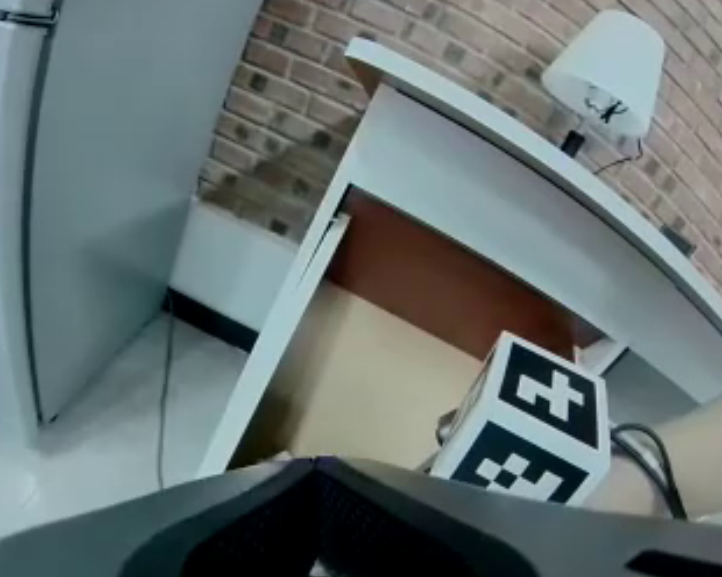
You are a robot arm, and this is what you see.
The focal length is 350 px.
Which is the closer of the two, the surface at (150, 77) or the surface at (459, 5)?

surface at (150, 77)

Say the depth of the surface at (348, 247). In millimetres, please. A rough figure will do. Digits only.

354

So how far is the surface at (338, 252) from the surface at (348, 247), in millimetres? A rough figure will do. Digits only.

13

